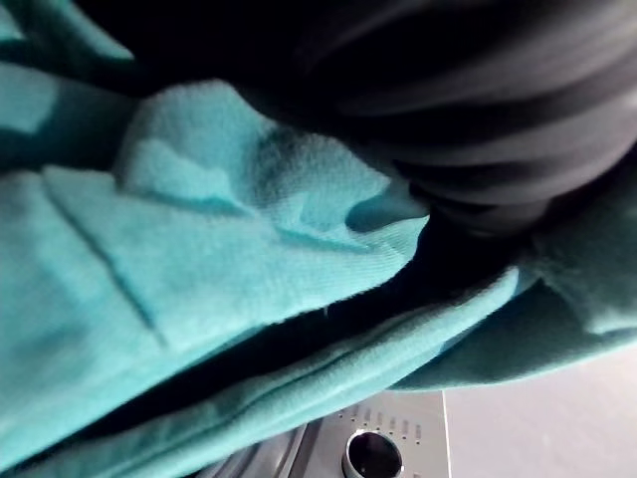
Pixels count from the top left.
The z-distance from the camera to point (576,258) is 2.6 inches.
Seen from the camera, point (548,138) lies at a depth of 2.1 inches.
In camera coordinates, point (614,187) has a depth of 3.1 inches.
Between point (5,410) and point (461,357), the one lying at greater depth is point (461,357).
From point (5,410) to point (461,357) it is 4.4 inches.
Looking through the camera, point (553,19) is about 1.6 inches away.
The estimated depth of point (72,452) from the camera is 2.2 inches.
